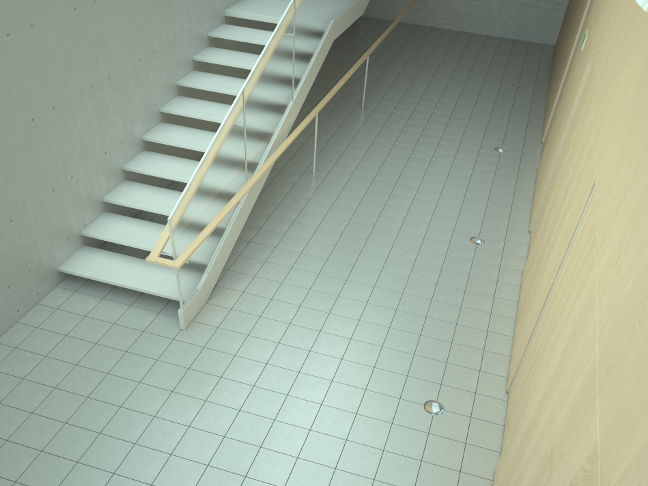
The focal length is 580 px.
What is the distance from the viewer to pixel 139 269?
628 centimetres

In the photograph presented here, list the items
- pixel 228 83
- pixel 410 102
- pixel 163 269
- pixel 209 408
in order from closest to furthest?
pixel 209 408
pixel 163 269
pixel 228 83
pixel 410 102

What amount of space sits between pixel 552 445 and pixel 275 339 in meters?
3.30

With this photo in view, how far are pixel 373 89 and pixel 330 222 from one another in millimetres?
4959

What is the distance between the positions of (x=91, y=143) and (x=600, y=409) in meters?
5.83

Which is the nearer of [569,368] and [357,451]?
[569,368]

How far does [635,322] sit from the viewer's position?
224cm

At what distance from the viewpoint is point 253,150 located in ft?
22.4

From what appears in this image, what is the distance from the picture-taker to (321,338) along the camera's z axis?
227 inches

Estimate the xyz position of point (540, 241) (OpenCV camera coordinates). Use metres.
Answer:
(2.21, 0.00, 6.21)

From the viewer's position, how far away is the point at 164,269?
20.7 ft

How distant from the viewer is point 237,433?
4.62 m

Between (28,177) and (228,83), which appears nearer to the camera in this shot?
(28,177)

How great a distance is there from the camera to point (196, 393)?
4995 mm

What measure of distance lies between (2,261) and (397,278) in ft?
13.1

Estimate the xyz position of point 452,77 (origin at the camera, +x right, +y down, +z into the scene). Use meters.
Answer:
(2.51, -3.08, 12.84)

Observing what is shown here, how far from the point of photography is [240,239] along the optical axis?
23.8ft

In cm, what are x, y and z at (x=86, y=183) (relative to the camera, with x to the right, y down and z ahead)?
(-251, -59, 657)

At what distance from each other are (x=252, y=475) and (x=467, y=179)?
19.8ft

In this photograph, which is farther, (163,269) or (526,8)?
(526,8)

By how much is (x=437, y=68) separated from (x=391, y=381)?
935 cm

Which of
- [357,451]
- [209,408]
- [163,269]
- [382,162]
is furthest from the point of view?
[382,162]

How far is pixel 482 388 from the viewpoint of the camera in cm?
527
